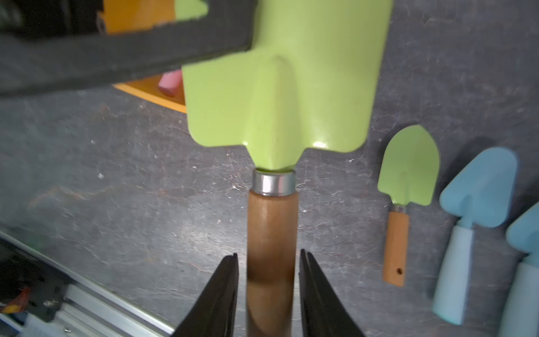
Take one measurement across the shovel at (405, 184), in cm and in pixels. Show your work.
True size ≈ 19.3 cm
Endpoints: (383, 278), (420, 125)
Size in the image = √((420 - 383)² + (278 - 125)²) = 157 px
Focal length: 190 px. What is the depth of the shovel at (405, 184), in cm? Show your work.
Depth = focal length · true size / size in the image = 190 · 19.3 / 157 = 23.4 cm
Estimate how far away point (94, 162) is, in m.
0.329
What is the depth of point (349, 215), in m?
0.267
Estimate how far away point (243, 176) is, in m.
0.291
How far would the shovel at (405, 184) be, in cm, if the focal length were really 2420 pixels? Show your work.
Depth = focal length · true size / size in the image = 2420 · 19.3 / 157 = 297.5 cm
